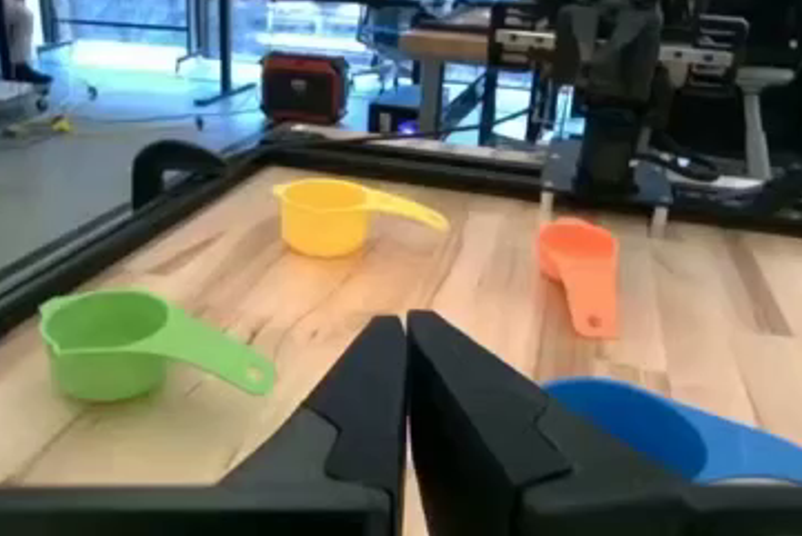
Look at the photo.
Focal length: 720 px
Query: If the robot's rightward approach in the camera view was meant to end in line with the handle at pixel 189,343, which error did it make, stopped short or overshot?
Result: overshot
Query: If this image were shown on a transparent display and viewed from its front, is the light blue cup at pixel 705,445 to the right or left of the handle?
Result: right
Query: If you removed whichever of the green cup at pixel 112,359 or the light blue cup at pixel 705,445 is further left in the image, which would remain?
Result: the light blue cup
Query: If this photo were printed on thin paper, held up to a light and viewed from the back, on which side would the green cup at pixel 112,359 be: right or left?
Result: right
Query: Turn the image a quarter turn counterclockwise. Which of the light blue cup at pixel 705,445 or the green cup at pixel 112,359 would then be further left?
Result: the green cup
